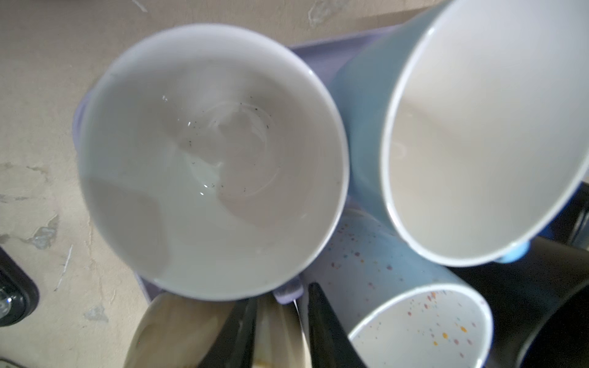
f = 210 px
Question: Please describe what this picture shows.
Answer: The picture shows a close view from above of a white, bowl-like vessel and pale blue cups with white interiors, grouped together over a lilac object, with dark gripper fingers at the lower edge.

Question: Check: pixel <442, 272> nearer than 17 centimetres to camera? Answer yes or no.
Answer: Yes

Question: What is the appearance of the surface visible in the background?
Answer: The background surface is beige or light brown, with some pale scuffs and marks.

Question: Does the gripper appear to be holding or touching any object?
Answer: The dark gripper fingers are close to the crockery, but it is not clear whether they are holding or touching anything.

Question: Between pixel <504, 347> and pixel <54, 137>, which is at greater depth?
Answer: pixel <54, 137>

Question: camera to pixel <519, 175> longer than camera to pixel <440, 354>? Answer yes or no.
Answer: No

Question: What's the depth to the spot at <213, 159>? [centimeters] Leave out the unit.
Answer: 13.8

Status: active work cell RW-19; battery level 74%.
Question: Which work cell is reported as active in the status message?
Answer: The active work cell is RW-19.

